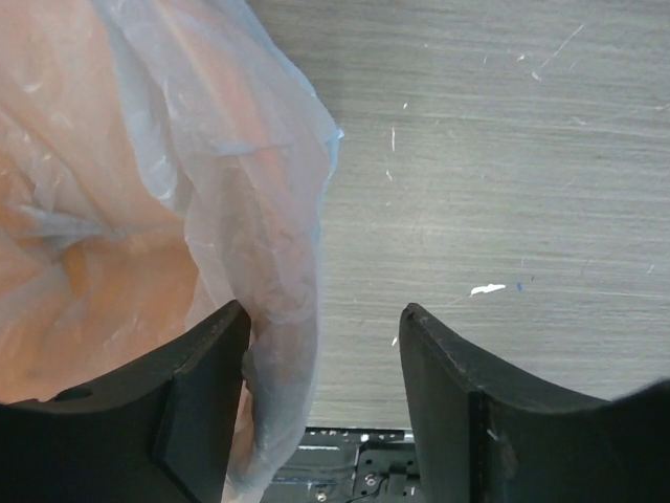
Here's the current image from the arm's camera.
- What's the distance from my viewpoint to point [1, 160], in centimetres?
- Somewhere near 29cm.
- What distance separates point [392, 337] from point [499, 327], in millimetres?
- Close to 96mm.
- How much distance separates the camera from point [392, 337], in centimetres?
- 39cm.
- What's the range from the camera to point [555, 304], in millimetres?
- Somewhere near 393mm.
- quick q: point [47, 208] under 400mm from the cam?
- yes
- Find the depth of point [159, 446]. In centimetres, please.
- Somewhere near 7cm.
